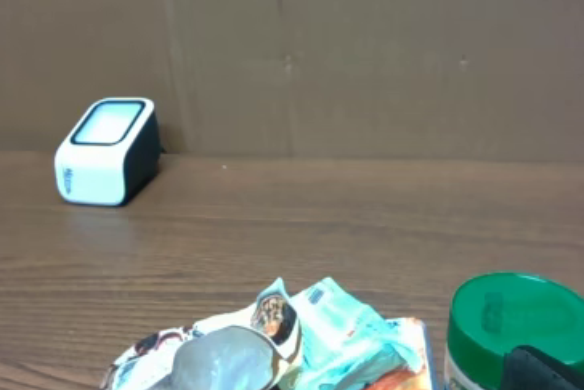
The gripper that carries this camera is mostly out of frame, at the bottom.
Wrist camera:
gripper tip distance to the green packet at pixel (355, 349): 7.8 inches.
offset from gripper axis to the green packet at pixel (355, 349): Right 2.1 inches, down 4.9 inches.
